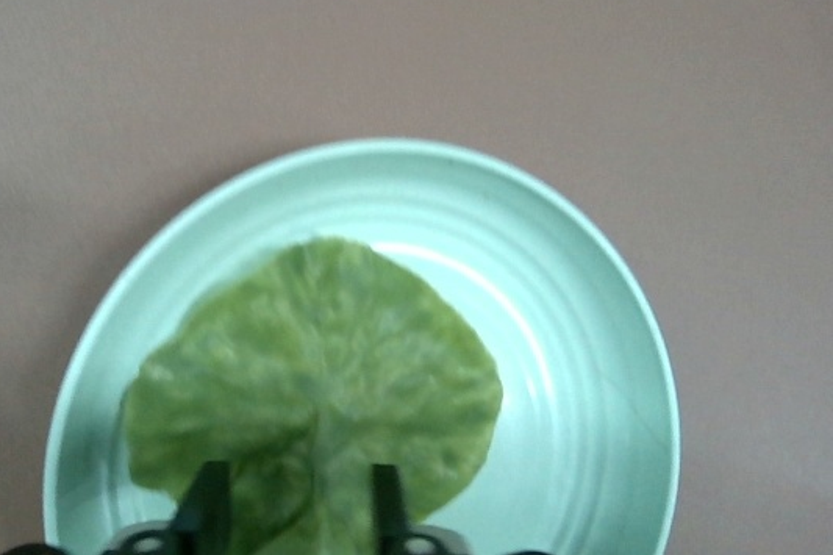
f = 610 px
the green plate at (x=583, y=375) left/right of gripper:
right
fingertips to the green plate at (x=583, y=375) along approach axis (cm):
5.0
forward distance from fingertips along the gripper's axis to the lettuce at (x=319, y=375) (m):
0.021
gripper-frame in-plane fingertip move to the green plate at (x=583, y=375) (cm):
right by 9.6, then up by 2.7
